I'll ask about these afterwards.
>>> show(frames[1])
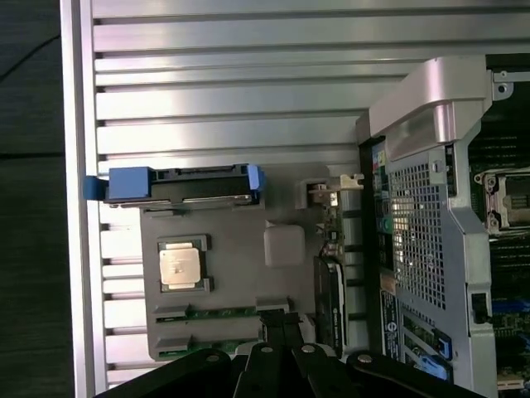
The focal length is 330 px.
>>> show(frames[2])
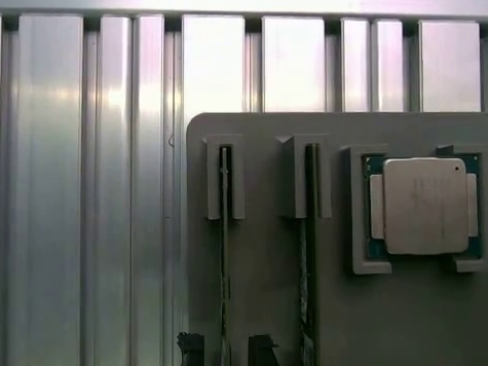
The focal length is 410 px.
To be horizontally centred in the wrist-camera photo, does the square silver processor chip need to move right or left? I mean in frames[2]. Left
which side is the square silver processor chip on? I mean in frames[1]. Left
